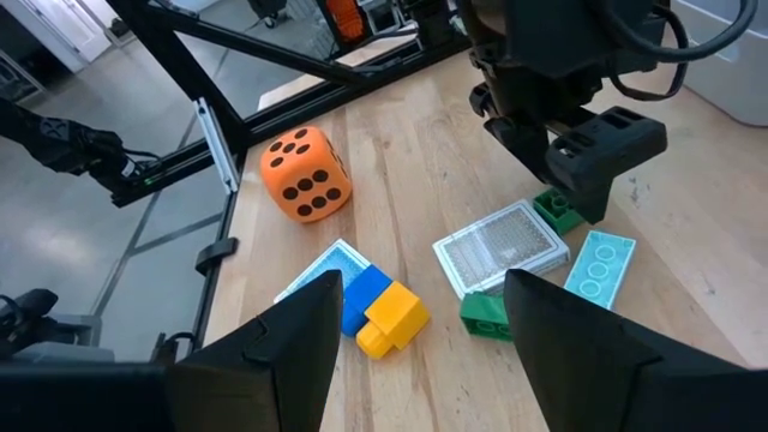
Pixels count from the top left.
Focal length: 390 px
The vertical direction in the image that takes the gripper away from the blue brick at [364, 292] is up.
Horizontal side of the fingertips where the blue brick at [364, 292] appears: left
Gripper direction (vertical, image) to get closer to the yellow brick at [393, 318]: down.
